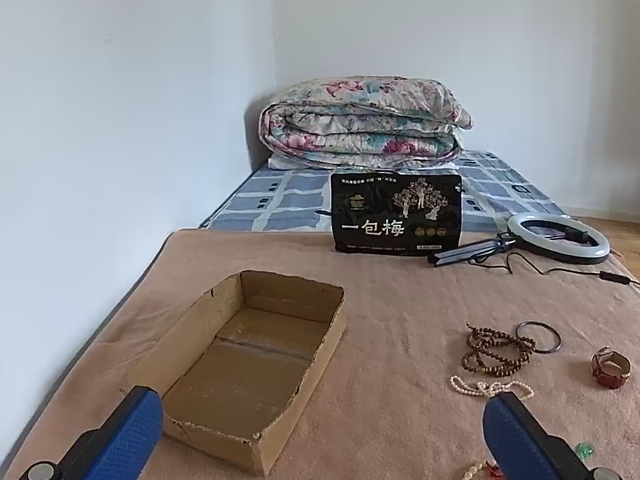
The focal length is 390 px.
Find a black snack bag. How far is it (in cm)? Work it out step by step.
Pixel: (397, 212)
Endpoints: (329, 213), (461, 214)
Span in pixels = √((461 - 329)² + (214 - 213)²) = 132 px
True span ≈ 24.0 cm
Depth = focal length · true span / span in pixels = 390 · 24.0 / 132 = 70.9 cm
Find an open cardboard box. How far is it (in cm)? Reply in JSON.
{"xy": [249, 363], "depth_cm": 46.1}
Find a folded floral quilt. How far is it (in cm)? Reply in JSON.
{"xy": [362, 124], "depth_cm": 126.8}
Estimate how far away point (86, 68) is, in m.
0.45
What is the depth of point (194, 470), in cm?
33.5
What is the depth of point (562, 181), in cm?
171.2
